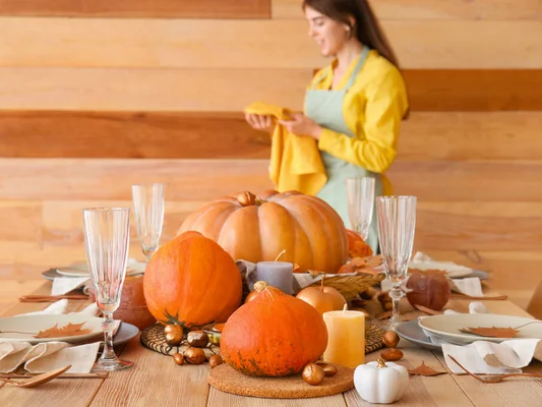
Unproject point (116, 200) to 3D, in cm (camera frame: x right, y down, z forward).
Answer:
(-69, -1, 352)

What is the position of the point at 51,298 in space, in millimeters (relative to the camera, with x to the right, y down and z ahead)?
(-469, 203, 1679)

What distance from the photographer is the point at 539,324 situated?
4.23ft

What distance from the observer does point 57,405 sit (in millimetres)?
939

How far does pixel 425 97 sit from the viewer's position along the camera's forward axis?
11.5 ft

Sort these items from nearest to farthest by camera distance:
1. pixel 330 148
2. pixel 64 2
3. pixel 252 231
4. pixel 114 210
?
pixel 114 210 < pixel 252 231 < pixel 330 148 < pixel 64 2

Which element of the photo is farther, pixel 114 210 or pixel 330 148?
pixel 330 148

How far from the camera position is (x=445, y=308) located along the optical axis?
1589 mm

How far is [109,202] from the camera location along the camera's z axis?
11.5ft

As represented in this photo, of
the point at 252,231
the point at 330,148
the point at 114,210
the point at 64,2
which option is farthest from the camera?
the point at 64,2

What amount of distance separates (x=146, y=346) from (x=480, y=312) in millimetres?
629

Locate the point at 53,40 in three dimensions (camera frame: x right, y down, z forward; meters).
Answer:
(-0.96, -0.72, 3.48)

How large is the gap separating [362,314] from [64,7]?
2.77m

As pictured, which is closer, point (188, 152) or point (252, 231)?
point (252, 231)

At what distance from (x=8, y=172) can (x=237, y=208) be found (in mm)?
2255

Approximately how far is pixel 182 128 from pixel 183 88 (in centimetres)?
18

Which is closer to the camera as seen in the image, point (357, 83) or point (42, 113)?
point (357, 83)

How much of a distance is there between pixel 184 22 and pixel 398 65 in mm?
1056

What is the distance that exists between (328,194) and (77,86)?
51.0 inches

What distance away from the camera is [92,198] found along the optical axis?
3.52 metres

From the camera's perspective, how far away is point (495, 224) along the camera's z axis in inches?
140

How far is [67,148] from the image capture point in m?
3.51

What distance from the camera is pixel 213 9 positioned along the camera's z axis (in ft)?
11.3
